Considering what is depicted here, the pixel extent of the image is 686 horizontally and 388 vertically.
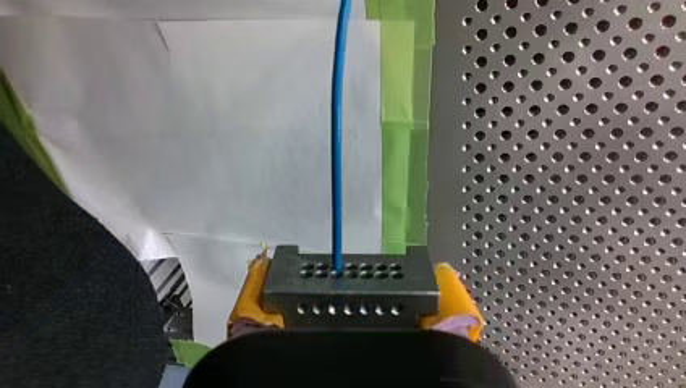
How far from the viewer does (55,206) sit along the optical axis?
20.70 inches

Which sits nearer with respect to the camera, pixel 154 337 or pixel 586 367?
pixel 586 367

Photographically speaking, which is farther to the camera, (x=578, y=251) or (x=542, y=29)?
(x=578, y=251)

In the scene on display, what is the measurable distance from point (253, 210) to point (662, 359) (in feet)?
1.438

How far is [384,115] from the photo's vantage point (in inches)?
16.13

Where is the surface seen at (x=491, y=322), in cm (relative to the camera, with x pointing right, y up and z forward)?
(15.1, -11.9, 50.7)

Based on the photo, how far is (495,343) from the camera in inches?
20.62

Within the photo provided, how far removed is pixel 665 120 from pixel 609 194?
0.070 meters

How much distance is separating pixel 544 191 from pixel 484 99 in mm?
98

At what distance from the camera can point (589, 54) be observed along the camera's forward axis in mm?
347

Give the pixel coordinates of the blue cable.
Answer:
[337,122]

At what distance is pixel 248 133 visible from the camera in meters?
0.463

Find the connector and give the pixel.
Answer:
(348, 282)

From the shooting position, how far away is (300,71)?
0.410 meters

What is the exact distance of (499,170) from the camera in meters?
0.411

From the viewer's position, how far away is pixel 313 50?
1.302 feet

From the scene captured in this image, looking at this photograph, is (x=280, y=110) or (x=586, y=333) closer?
(x=280, y=110)

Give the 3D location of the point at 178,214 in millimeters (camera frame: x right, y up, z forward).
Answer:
(-192, -8, 562)

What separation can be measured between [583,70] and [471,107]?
0.269 feet
